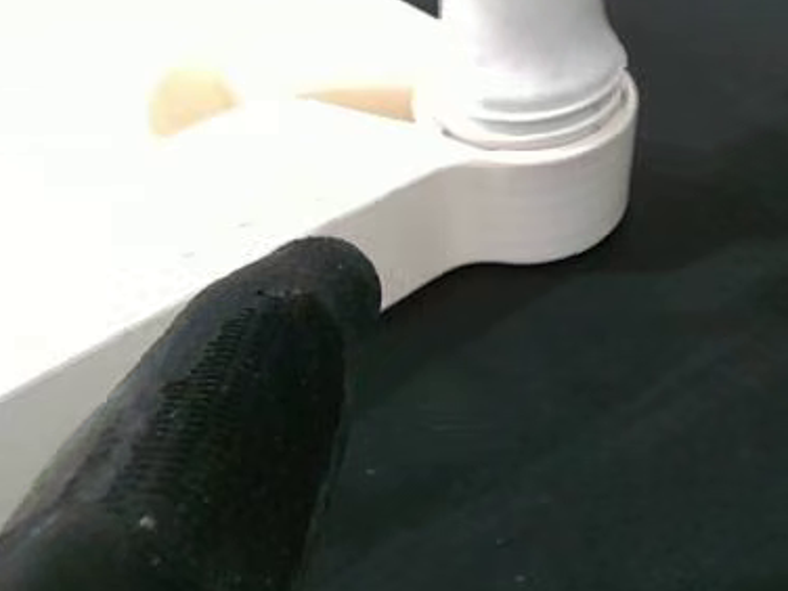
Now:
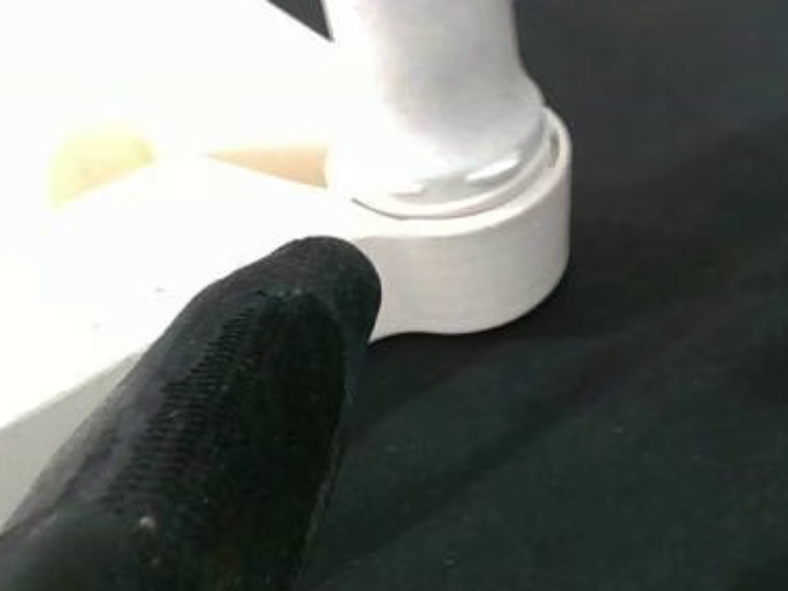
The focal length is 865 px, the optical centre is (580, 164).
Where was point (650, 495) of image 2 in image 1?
[700, 418]
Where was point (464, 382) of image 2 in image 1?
[526, 309]
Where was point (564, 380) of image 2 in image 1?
[621, 314]
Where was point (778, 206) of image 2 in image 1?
out of view
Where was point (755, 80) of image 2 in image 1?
out of view
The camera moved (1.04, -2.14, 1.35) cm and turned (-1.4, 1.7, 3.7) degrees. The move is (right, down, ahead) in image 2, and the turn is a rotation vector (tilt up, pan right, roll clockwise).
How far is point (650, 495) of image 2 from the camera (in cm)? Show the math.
Match in image 1: (700, 418)
Lens distortion: small
Without the rotation = (700, 418) rotated by (1.4, -1.7, -3.7) degrees = (689, 387)
Disparity in y = 387 - 495 = -108 px
Pixels from centre = 387 - 164 = 223 px
Depth = (focal length * move down - pixels from centre * move ahead) / disparity = (865 * (-2.14) - 223 * 1.35) / (-108) = (-1851.1 - 301.05) / (-108) = -2152.15 / (-108) = 19.9 cm
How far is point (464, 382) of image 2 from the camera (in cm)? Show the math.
Match in image 1: (526, 309)
Lens distortion: small
Without the rotation = (526, 309) rotated by (1.4, -1.7, -3.7) degrees = (509, 292)
Disparity in y = 292 - 382 = -90 px
Pixels from centre = 292 - 164 = 128 px
Depth = (focal length * move down - pixels from centre * move ahead) / disparity = (865 * (-2.14) - 128 * 1.35) / (-90) = (-1851.1 - 172.8) / (-90) = -2023.9 / (-90) = 22.5 cm
